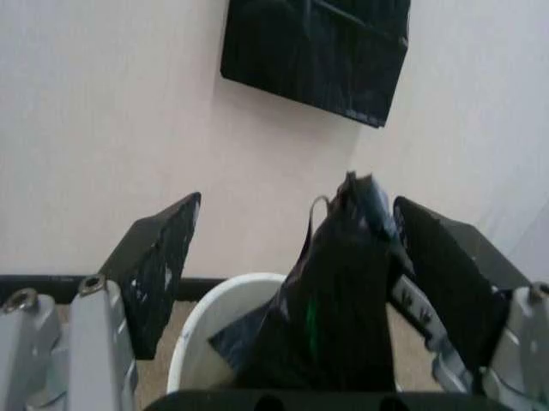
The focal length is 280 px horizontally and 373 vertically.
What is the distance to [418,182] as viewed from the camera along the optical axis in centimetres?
72.2

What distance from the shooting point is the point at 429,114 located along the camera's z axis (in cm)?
63.6

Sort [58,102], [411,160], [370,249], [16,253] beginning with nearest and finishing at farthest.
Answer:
[370,249] → [58,102] → [16,253] → [411,160]

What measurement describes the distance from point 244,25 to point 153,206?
0.957ft

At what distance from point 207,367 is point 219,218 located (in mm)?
271

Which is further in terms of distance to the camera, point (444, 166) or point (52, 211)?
point (444, 166)

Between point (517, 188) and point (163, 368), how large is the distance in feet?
3.582

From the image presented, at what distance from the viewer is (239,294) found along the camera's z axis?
0.359 meters

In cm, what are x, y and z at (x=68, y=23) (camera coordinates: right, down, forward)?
(-27.4, -18.5, 36.8)

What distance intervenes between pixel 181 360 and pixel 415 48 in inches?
23.02

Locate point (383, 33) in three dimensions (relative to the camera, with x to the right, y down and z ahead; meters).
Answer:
(0.190, -0.225, 0.476)

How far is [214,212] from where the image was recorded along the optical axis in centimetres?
56.5

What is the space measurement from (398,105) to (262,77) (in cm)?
32.4

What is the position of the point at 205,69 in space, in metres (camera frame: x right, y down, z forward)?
(-0.110, -0.168, 0.449)

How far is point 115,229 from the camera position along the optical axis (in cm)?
51.2

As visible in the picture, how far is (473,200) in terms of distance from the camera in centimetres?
83.7

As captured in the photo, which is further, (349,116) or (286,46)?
(349,116)

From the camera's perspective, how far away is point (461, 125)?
68.5 cm

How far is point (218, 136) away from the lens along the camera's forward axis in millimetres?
503

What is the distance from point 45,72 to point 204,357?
1.196ft

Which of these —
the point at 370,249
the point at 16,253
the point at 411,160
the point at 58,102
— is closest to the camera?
the point at 370,249

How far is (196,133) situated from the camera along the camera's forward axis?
1.599 feet

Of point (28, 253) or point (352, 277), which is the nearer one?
point (352, 277)
